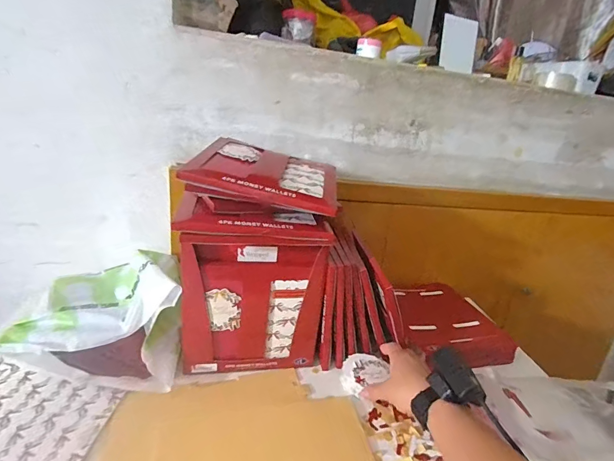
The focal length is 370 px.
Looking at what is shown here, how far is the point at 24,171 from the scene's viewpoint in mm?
709

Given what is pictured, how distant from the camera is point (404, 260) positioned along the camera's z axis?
0.928 m

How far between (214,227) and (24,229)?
51.9 centimetres

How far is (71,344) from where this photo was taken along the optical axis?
511mm

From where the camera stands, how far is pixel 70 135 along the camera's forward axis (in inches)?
27.26

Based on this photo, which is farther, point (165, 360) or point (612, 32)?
point (612, 32)

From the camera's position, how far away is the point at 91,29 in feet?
2.043

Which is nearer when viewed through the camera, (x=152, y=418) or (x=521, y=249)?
(x=152, y=418)

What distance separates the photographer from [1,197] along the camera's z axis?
728 millimetres

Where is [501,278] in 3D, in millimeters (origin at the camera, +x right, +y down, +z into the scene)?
(553, 135, 996)

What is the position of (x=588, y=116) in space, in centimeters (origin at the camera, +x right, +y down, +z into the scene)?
(69.0, -27.9, 84.2)

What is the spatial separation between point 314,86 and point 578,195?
2.471 feet

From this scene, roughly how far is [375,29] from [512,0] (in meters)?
0.689

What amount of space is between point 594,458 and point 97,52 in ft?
3.240

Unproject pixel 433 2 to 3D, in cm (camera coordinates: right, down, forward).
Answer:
(44.9, -80.0, 125.1)

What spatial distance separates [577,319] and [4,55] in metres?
1.573

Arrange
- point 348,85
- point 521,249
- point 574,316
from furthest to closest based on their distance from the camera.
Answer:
point 574,316 → point 521,249 → point 348,85

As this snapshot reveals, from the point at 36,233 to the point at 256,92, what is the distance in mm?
504

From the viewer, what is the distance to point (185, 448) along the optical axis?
45.6cm

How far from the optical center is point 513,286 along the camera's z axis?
3.309 feet

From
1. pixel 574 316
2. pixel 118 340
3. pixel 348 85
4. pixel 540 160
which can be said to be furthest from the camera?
pixel 574 316

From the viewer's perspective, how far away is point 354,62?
0.708 m

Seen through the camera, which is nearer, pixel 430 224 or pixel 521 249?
pixel 430 224
